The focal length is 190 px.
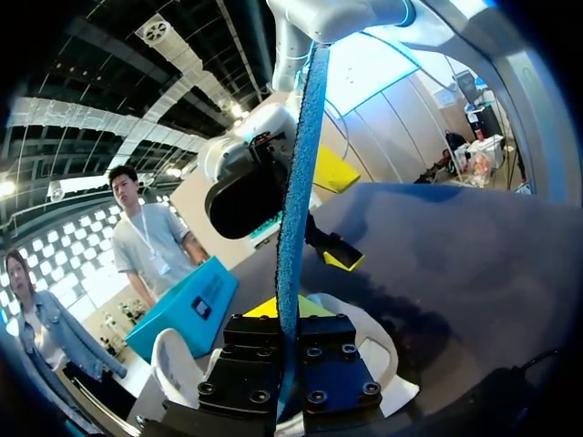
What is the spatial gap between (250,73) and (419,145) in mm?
5251

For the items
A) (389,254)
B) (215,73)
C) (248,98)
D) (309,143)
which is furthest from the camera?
(248,98)

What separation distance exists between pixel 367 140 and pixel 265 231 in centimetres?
148.4

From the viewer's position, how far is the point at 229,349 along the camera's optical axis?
6.5 centimetres

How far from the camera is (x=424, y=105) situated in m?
1.659

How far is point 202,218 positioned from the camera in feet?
8.076

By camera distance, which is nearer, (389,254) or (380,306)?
(380,306)

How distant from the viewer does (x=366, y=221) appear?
1.472ft

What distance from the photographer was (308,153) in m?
0.062

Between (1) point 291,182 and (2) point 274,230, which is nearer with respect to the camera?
(1) point 291,182

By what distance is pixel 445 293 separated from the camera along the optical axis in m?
0.148

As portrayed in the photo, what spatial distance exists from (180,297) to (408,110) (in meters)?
2.675

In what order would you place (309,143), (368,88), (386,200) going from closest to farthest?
(309,143), (386,200), (368,88)

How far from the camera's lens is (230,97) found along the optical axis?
4990 mm

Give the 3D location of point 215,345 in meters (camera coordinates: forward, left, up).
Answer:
(0.356, 0.172, -0.283)

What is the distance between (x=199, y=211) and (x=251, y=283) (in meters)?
2.188

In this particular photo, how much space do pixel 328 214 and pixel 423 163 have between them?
2.095m

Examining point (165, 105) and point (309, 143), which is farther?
point (165, 105)

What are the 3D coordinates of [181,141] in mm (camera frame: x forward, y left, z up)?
(5129, 3507, 2640)

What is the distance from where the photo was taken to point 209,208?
7.43 inches

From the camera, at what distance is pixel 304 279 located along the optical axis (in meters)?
0.403

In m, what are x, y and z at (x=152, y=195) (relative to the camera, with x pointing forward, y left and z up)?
(5.852, 5.161, 1.044)

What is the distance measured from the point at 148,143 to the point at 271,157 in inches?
256.38
